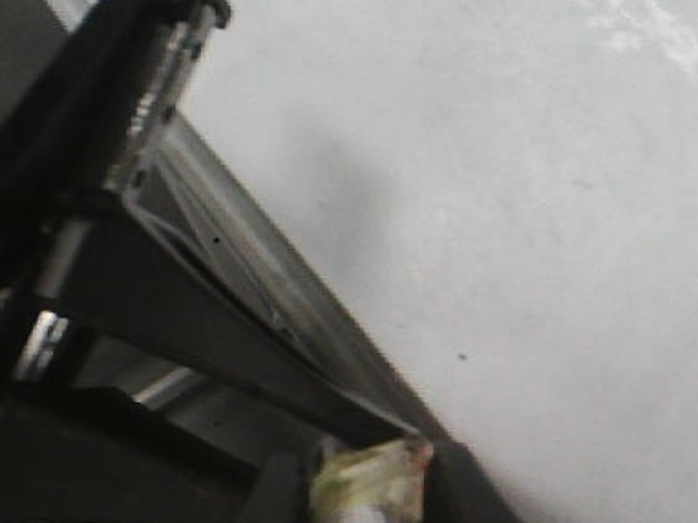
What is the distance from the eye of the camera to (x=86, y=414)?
0.161 meters

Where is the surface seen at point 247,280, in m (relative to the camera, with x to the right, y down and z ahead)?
(-0.037, 0.007, 0.323)

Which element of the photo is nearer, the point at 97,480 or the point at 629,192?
the point at 97,480

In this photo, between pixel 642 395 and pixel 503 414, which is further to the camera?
pixel 503 414

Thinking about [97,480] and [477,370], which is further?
[477,370]

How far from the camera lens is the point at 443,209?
25.5 cm

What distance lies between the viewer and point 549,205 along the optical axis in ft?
0.747

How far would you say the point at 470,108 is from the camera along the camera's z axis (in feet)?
0.813

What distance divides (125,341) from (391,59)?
14.7 centimetres

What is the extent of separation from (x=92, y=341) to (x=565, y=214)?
0.121 meters

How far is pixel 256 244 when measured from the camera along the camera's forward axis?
32.0 centimetres

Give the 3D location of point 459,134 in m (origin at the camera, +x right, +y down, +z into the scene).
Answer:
(0.031, -0.036, 0.251)

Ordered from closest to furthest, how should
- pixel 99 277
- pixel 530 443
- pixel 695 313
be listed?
pixel 99 277 → pixel 695 313 → pixel 530 443

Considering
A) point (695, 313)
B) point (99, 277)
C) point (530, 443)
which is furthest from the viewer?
point (530, 443)

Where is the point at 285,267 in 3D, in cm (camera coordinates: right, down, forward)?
(-2.2, 0.2, 30.8)

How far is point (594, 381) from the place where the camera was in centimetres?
21.8

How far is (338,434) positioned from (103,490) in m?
0.044

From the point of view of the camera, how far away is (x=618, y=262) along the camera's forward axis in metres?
0.213

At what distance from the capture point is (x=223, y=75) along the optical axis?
13.66 inches

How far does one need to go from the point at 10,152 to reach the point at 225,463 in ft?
0.223

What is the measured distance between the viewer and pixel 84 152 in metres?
0.167

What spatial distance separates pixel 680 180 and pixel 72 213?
13.1 cm

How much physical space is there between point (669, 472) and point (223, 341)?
4.30 inches
